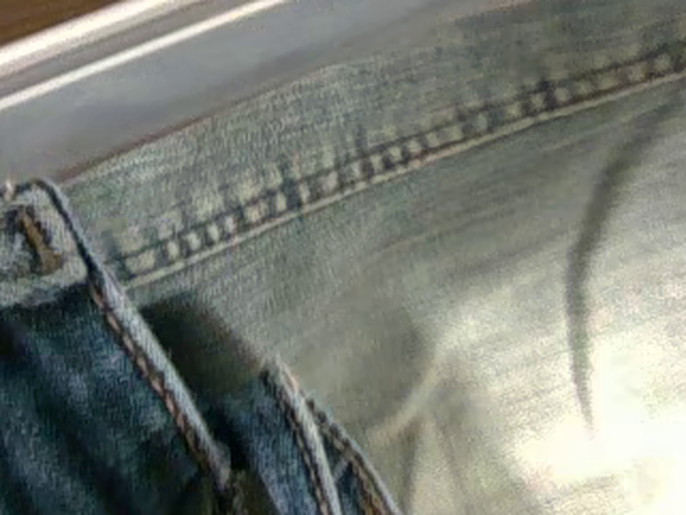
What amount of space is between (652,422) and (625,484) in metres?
0.014

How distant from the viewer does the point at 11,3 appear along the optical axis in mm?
220

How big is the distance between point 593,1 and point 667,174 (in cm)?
3.7

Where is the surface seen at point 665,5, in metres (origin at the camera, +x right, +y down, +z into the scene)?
(0.063, -0.050, 0.148)

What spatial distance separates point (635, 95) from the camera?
0.147 m

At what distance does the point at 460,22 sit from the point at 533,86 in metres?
0.019

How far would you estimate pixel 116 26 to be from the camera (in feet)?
0.336

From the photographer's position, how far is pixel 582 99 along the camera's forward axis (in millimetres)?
144

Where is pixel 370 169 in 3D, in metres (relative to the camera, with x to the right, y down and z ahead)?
(0.005, -0.016, 0.132)

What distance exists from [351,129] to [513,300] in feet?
0.153

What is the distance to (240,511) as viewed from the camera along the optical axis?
0.078 m

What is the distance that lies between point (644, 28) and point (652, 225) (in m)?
0.039

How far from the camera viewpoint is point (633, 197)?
0.483 feet

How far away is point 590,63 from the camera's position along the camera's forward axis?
5.68 inches

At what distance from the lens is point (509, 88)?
0.459ft

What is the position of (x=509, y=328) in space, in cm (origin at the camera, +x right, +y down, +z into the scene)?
(3.2, 1.4, 14.3)

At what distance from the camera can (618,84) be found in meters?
0.146

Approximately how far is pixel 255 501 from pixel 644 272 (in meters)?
0.099
